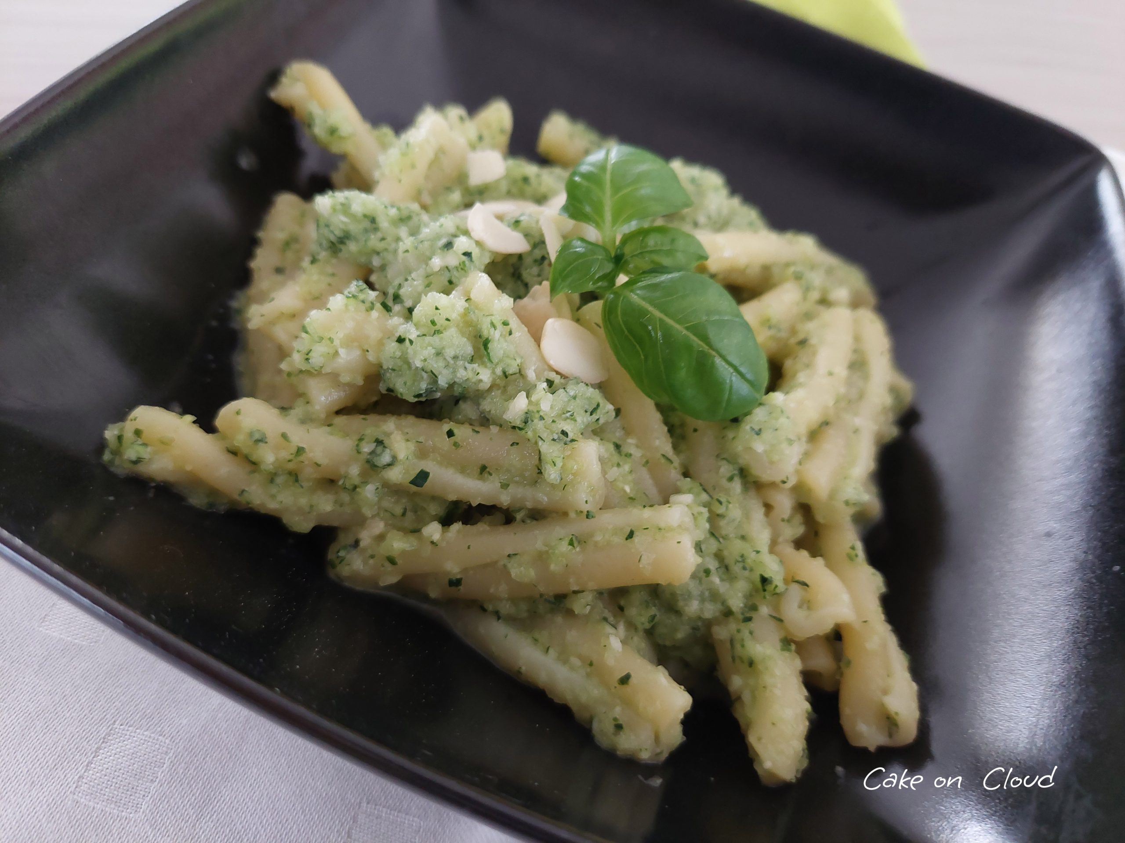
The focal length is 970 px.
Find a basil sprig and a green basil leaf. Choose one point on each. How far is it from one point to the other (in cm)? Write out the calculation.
Basil sprig: at (658, 288), depth ~ 18.0 cm
Green basil leaf: at (685, 344), depth ~ 17.7 cm
Gap in the image plane ~ 1.2 cm
Depth gap = 18.0 - 17.7 = 0.3 cm
Distance = sqrt(gap in the image plane**2 + depth gap**2) = sqrt(1.2**2 + 0.3**2) = 1.2 cm
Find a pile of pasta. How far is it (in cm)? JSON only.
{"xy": [556, 438], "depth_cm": 17.3}
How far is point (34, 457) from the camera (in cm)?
16.3
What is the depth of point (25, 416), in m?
0.166
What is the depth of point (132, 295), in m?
0.192
